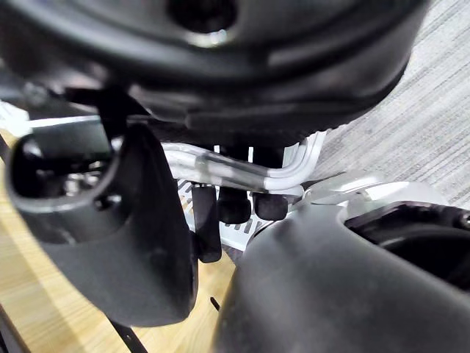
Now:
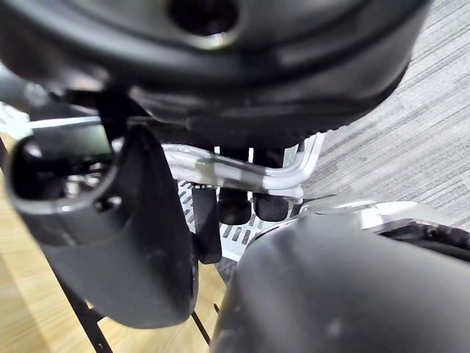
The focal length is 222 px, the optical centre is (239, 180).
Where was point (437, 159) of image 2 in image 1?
[445, 121]
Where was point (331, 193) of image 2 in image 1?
[340, 170]
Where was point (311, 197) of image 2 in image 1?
[318, 178]
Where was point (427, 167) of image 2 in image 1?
[435, 130]
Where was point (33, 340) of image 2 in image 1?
[61, 334]
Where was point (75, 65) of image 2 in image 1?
on the gripper
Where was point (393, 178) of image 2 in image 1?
[402, 147]
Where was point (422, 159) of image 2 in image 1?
[430, 123]
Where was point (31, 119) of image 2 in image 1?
on the gripper
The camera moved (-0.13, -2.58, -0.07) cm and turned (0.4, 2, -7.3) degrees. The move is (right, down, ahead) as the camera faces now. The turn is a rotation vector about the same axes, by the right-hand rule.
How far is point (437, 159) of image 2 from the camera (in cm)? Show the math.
Match in image 1: (445, 121)
Lens distortion: small
With the camera's turn undone = (445, 121) rotated by (-0.4, -2, 7.3) degrees = (436, 150)
Parallax in y = 150 - 159 = -9 px, too small to triangulate
Estimated depth ~ 63.2 cm
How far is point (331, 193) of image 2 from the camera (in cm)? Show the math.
Match in image 1: (340, 170)
Lens distortion: small
With the camera's turn undone = (340, 170) rotated by (-0.4, -2, 7.3) degrees = (331, 184)
Parallax in y = 184 - 193 = -9 px, too small to triangulate
Estimated depth ~ 69.3 cm
